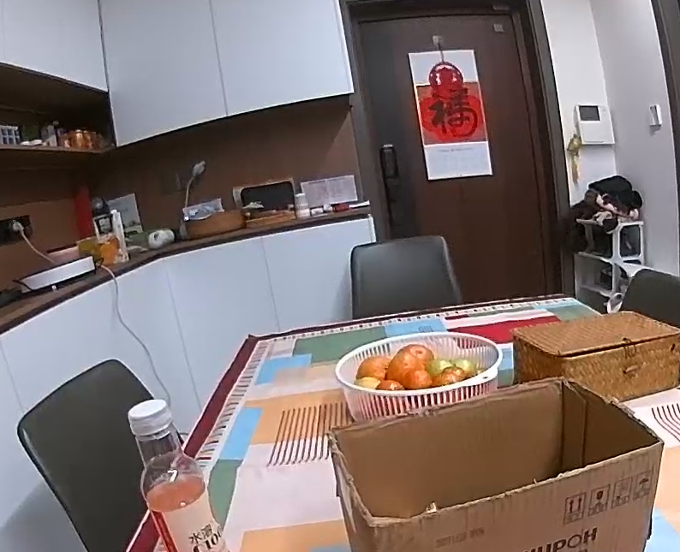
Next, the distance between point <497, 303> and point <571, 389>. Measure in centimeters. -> 94 centimeters
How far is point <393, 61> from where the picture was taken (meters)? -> 2.52 meters
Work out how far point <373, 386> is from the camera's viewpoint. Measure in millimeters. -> 789 millimeters
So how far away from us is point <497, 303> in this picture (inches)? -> 54 inches
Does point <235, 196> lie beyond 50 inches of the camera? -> Yes
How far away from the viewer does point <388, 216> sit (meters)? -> 2.61 meters
